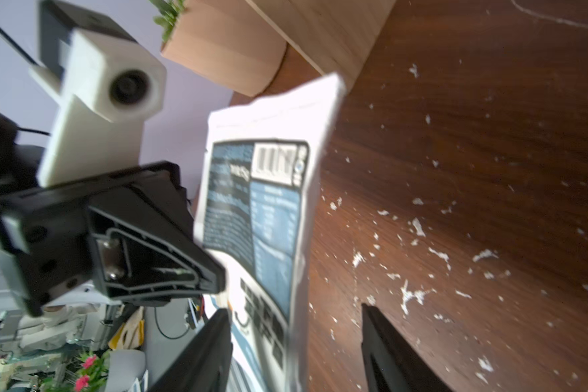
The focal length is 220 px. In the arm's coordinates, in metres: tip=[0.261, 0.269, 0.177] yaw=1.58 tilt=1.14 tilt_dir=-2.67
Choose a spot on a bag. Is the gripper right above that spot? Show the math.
Bag: pixel (268, 138)
Going straight down, the gripper lands at: (285, 321)
Gap right in the image ≈ 0.022 m (as if seen from straight overhead; perspective puts the point's pixel left of the landing spot)
Gap up in the image ≈ 0.059 m
Image right, in the arm's axes = (cos(yaw), sin(yaw)) = (cos(1.58), sin(1.58)) = (-0.009, 1.000)
Image up, in the arm's axes = (-sin(yaw), cos(yaw)) = (-1.000, -0.009)
Move = gap right × image right + gap up × image up = 0.022 × (-0.009, 1.000) + 0.059 × (-1.000, -0.009) = (-0.059, 0.021) m
Goal = tip + move = (0.261, 0.269) + (-0.059, 0.021) = (0.202, 0.290) m
Length of the move = √((-0.059)² + 0.021²) = 0.063 m
Lined up (within 0.02 m)? 0.063 ≥ 0.02, so no
